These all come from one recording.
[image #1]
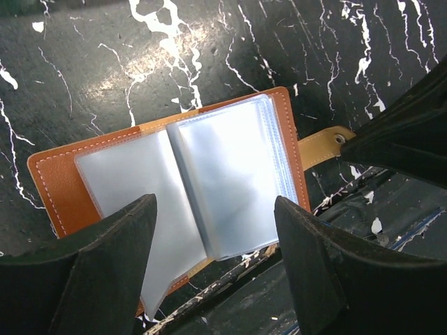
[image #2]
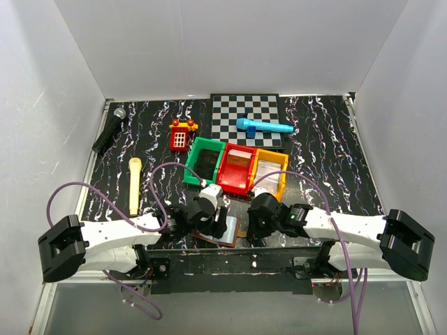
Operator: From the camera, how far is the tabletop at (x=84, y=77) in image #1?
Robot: 15.8 centimetres
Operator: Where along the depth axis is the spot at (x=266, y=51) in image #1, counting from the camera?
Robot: 18.7 centimetres
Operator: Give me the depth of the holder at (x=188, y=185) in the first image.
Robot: 17.3 centimetres
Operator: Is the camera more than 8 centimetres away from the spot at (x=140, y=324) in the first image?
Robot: yes
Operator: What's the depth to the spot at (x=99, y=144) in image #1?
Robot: 14.0 centimetres
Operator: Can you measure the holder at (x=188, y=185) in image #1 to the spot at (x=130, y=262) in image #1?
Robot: 7.4 centimetres
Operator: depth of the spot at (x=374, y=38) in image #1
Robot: 21.1 centimetres
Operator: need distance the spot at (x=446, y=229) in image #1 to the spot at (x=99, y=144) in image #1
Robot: 32.1 centimetres
